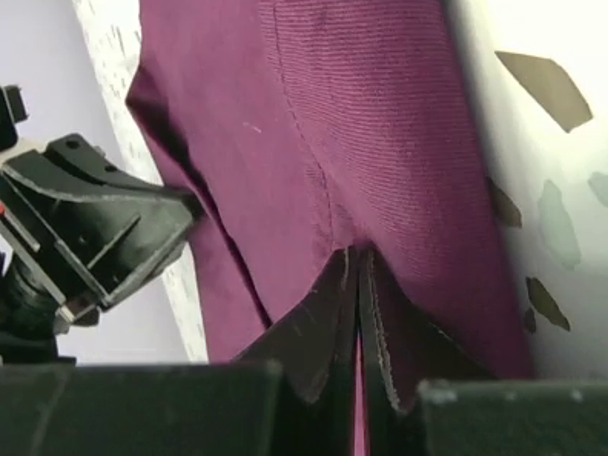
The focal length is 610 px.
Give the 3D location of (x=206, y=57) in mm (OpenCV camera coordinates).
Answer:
(-37, -64, 229)

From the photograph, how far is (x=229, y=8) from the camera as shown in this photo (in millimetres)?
184

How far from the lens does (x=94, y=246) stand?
1.164 ft

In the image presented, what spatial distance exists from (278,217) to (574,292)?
134 mm

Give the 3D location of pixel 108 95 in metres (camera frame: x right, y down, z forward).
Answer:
(-0.209, -0.142, 0.661)

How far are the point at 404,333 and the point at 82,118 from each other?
2.401ft

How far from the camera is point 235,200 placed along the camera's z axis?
0.263m

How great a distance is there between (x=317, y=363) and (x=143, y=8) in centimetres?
26.8

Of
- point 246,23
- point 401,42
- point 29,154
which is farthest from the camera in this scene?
point 29,154

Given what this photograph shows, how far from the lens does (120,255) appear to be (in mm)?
351

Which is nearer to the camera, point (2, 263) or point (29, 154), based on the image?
point (29, 154)

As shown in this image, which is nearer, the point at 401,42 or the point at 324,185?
the point at 401,42

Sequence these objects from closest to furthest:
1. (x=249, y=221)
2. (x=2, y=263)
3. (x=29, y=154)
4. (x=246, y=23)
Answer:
(x=246, y=23) < (x=249, y=221) < (x=29, y=154) < (x=2, y=263)

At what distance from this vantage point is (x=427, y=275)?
104 mm

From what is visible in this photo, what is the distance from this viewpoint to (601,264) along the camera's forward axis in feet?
0.273

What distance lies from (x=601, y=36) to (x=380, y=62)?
3.5 cm

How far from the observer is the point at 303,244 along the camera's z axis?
7.90 inches

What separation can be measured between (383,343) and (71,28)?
74.0 centimetres

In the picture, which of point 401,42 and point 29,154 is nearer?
point 401,42

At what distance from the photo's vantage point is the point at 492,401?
0.033 m

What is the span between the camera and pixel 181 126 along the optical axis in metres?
0.310

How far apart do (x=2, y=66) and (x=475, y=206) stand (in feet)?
2.404

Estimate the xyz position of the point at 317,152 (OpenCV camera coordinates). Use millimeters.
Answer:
(3, -16, 125)
